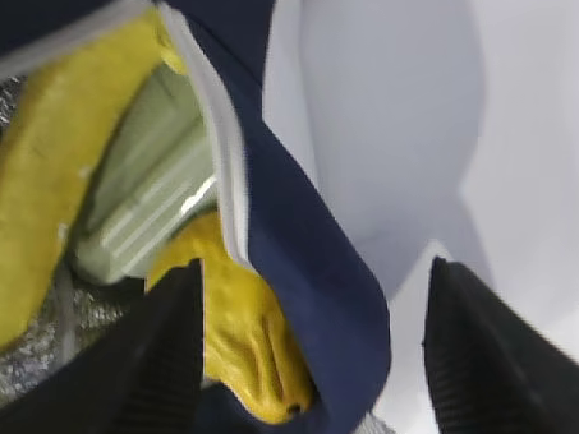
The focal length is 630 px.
How much extra depth does pixel (x=473, y=207) have over pixel (x=519, y=381)?
(a) 17.8 cm
(b) 35.1 cm
-> (a)
how far pixel (x=450, y=248) from pixel (x=513, y=73)
(a) 16.5 cm
(b) 35.3 cm
(c) 7.7 cm
-> (c)
What distance separates pixel (x=390, y=137) from the camera?
(a) 27.1 cm
(b) 18.8 cm
(c) 13.0 cm
-> (a)
If I'm looking through this camera, how far away is pixel (x=513, y=73)?
(a) 23.7 cm
(b) 13.0 cm
-> (a)
Please compare pixel (x=440, y=409) and pixel (x=450, y=248) and say which is nearer to the camera.
(a) pixel (x=440, y=409)
(b) pixel (x=450, y=248)
-> (a)
I'd like the distance from the camera to pixel (x=315, y=142).
(a) 50.9 cm
(b) 16.5 cm
(c) 9.4 cm
(d) 29.0 cm
-> (d)
